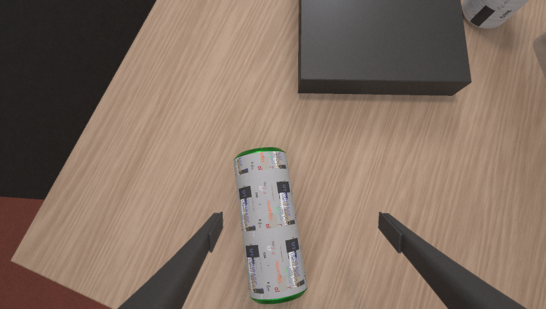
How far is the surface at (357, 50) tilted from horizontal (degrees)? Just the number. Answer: 0
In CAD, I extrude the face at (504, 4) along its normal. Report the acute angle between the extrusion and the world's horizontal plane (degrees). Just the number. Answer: 0
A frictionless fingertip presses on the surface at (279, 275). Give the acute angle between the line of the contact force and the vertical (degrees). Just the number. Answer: 8
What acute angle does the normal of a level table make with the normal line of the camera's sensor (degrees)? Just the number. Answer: 12
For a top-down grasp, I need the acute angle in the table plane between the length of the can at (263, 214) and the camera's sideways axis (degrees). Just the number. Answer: 82
